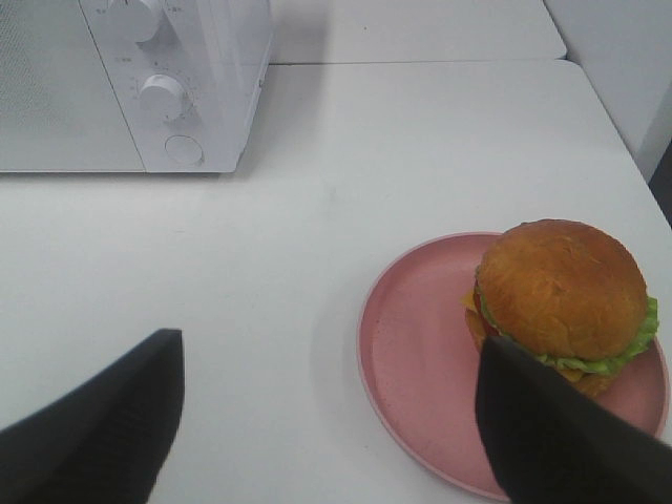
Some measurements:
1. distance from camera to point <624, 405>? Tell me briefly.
349 millimetres, roughly.
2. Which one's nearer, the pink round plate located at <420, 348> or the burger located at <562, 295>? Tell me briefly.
The burger, by the look of it.
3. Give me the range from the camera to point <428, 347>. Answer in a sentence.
The depth is 393 millimetres.
